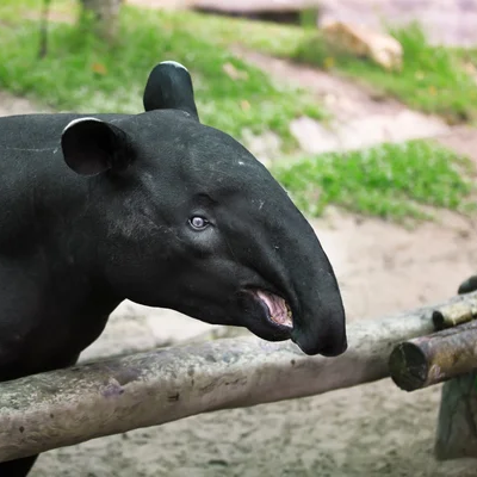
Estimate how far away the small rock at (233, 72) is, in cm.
964.8
